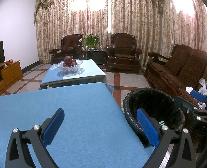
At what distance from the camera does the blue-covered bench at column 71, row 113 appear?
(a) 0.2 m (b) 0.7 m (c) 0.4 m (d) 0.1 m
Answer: (c)
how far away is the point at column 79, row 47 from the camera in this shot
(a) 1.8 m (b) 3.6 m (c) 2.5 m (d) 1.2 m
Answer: (c)
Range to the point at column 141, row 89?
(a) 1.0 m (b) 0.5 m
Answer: (b)
